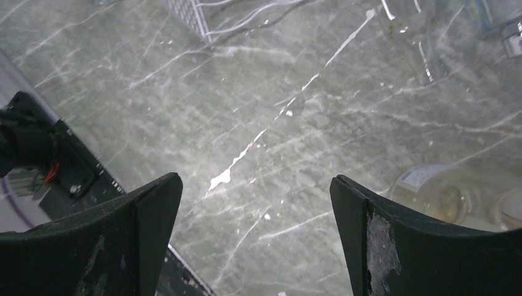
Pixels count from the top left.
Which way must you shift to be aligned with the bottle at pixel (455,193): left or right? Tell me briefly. Right, that's it.
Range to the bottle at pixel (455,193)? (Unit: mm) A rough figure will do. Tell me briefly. 319 mm, roughly.
